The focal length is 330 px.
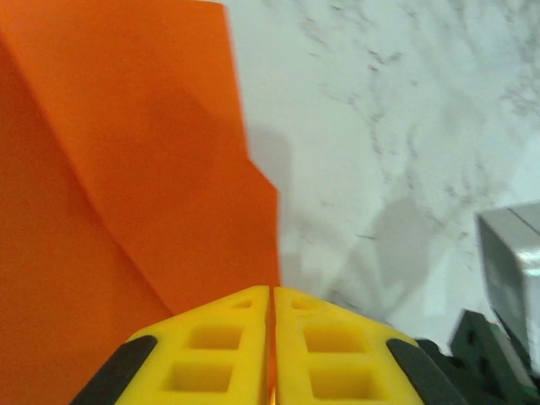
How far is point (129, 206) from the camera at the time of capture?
0.311 ft

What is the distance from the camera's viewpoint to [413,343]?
63mm

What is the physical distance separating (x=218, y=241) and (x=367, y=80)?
0.367 ft

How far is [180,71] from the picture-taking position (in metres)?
0.103

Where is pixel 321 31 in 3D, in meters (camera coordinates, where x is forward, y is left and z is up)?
(0.143, -0.023, 0.074)

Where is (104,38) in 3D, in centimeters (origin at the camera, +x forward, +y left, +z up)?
(8.8, 4.4, 4.4)

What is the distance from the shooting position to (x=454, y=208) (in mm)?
236

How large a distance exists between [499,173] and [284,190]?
0.246 meters

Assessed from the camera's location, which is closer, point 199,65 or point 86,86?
point 86,86

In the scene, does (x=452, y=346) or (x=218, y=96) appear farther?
(x=452, y=346)

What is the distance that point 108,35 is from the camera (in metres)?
0.089

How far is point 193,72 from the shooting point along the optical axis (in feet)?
0.347

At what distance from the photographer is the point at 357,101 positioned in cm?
16.1

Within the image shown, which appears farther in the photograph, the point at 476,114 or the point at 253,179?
the point at 476,114

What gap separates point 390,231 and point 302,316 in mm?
131

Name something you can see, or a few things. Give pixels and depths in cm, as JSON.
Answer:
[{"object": "paper plane", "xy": [126, 168], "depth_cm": 9.3}]

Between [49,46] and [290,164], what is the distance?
0.290ft

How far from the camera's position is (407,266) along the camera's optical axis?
202 mm
